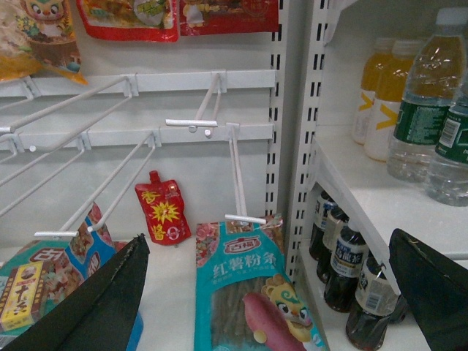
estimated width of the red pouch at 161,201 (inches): 3.5
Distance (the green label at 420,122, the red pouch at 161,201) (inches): 19.4
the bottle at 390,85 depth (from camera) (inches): 17.1
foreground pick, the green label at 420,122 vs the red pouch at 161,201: green label
